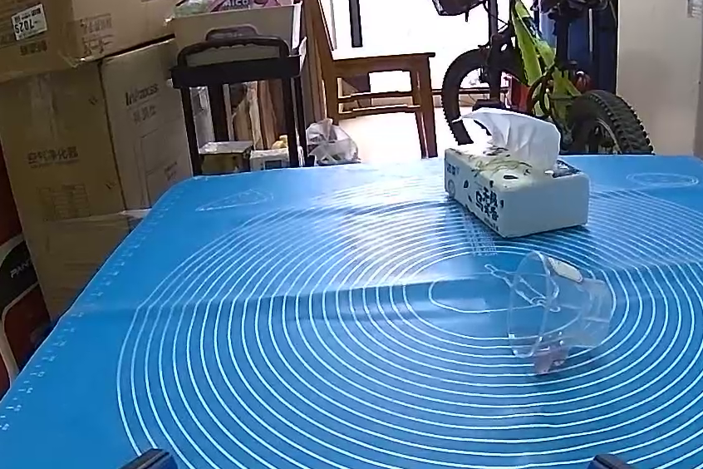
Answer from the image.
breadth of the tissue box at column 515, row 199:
3 inches
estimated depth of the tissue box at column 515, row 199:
20 inches
